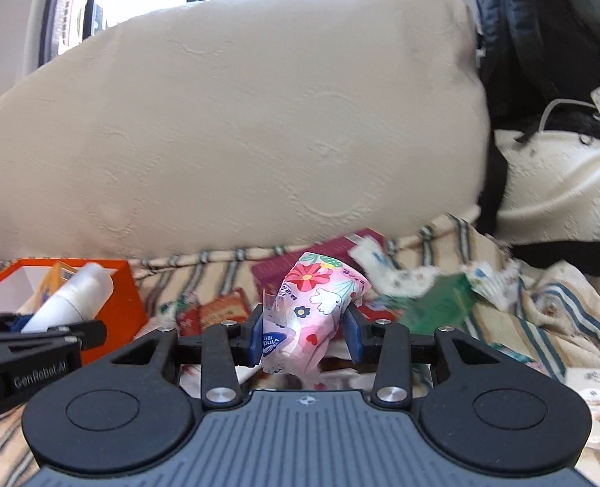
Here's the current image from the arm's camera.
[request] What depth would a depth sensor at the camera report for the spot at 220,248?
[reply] 450 millimetres
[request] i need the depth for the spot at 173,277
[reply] 427 millimetres
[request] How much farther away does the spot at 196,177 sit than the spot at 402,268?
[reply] 54 millimetres
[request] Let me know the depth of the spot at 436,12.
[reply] 333 millimetres
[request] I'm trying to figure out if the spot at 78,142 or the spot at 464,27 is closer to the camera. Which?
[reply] the spot at 464,27
